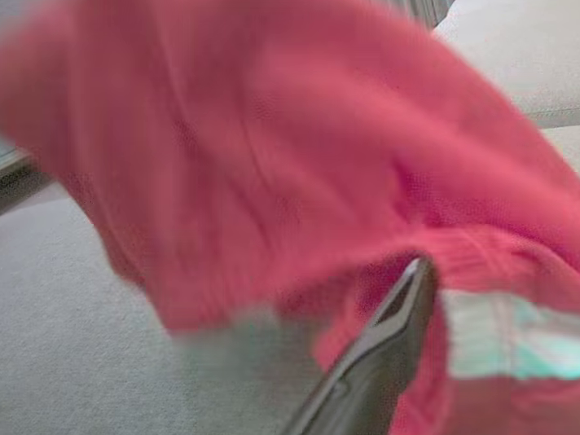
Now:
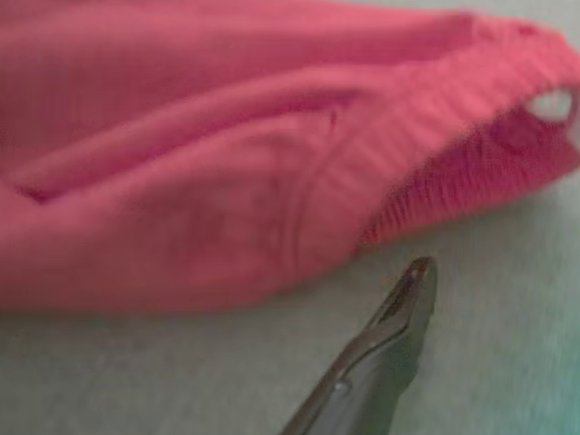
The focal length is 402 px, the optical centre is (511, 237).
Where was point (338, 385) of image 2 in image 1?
on the gripper
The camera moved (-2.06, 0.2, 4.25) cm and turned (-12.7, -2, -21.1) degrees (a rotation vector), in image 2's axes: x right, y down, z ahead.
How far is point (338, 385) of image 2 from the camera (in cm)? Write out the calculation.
Match in image 1: it moves with the camera, so can't triangulate
Estimated depth ≈ 7.0 cm
